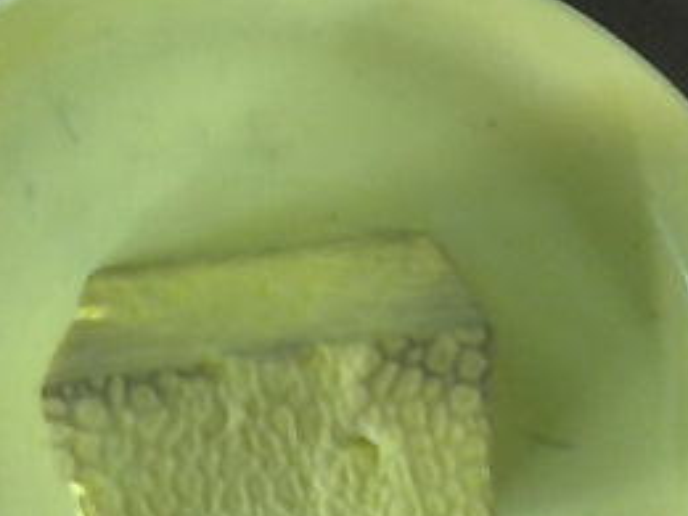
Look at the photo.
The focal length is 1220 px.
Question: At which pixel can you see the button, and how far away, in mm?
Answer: can't see any button

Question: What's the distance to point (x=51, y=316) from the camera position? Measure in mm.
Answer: 214 millimetres

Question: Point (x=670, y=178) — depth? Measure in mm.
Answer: 207 millimetres

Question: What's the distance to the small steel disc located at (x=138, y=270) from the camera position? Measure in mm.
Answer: small steel disc not found

